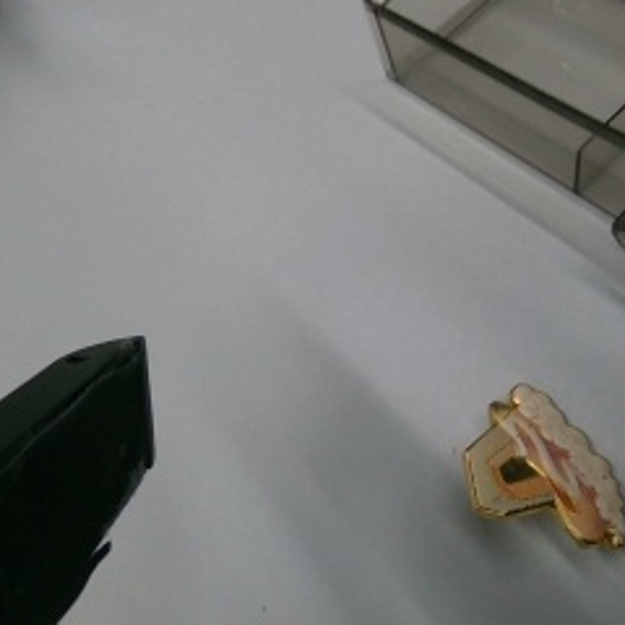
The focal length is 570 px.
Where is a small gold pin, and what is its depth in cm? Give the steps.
Position in the image: (535, 470)
Opposite edges: (473, 441), (616, 482)
Size in pixels = √((616 − 473)² + (482 − 441)²) = 149 px
True size ≈ 3.0 cm
Distance = focal length × true size ÷ size in pixels = 570 × 3.0 ÷ 149 = 11.5 cm
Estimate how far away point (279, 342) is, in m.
0.156
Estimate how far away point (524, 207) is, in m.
0.154
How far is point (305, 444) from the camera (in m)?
0.141
